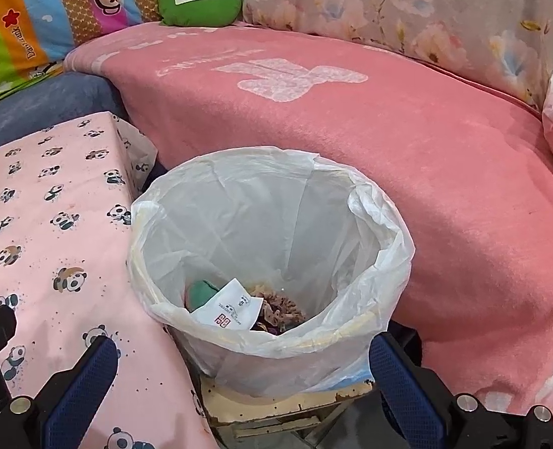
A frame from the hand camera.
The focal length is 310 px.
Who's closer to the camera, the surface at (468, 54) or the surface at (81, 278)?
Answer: the surface at (81, 278)
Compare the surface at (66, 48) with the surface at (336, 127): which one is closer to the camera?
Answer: the surface at (336, 127)
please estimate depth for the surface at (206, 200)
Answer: approx. 36.4 centimetres
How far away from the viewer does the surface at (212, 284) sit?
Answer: approx. 41.9 centimetres
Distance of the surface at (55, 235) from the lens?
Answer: approx. 26.6 centimetres
